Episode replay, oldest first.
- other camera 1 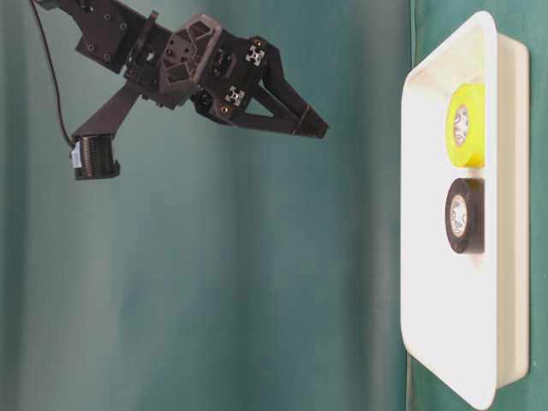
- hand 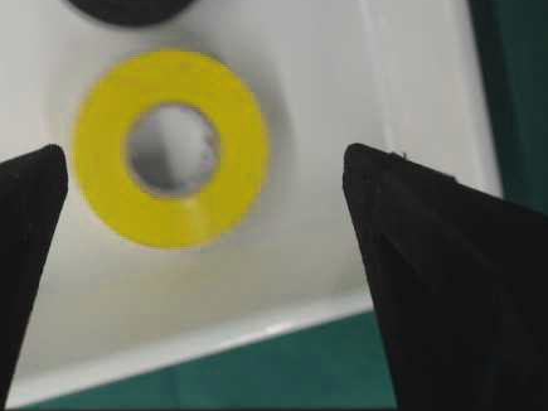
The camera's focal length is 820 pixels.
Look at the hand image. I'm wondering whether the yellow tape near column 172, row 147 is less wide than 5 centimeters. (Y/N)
N
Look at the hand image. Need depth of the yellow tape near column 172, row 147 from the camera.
about 31.8 centimeters
